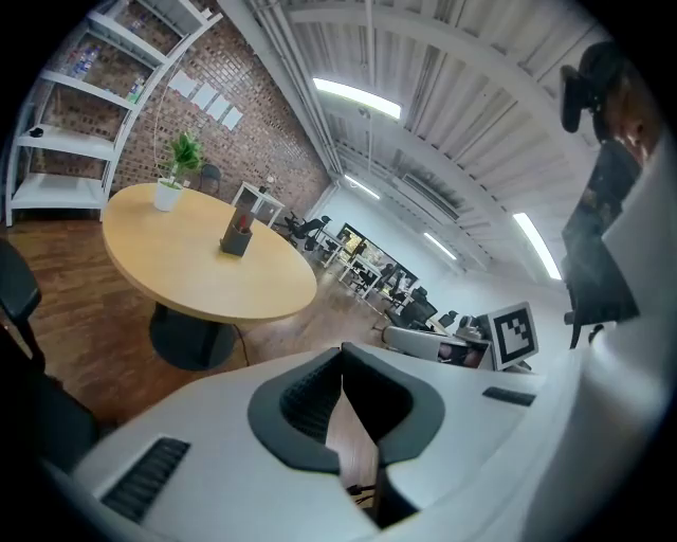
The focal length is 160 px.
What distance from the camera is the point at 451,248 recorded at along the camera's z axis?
165.63 inches

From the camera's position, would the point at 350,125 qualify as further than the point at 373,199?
No

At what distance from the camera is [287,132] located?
238.9 centimetres

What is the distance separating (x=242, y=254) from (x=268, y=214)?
3.686 meters

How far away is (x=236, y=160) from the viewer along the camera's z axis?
77.53 inches

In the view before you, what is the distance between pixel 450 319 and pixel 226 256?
13.324 ft

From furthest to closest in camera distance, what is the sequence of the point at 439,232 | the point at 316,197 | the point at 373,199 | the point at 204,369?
the point at 316,197 → the point at 373,199 → the point at 439,232 → the point at 204,369

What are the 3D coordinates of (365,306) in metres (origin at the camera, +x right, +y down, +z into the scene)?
(0.592, 0.838, 3.529)

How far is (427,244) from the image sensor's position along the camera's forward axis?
439.1cm

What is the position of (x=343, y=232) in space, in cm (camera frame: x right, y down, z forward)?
(12.1, -115.5, 484.9)

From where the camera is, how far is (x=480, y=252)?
3.281m

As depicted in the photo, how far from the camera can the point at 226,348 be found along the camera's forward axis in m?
0.842

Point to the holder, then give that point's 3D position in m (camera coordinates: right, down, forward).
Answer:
[238,235], at (-0.351, -0.119, 0.495)

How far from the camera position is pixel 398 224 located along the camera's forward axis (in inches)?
179.42

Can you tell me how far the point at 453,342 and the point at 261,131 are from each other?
3.258 meters

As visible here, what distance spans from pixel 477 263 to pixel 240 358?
543.9cm

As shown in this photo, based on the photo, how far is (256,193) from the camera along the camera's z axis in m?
2.324

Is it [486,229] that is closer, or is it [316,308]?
[316,308]
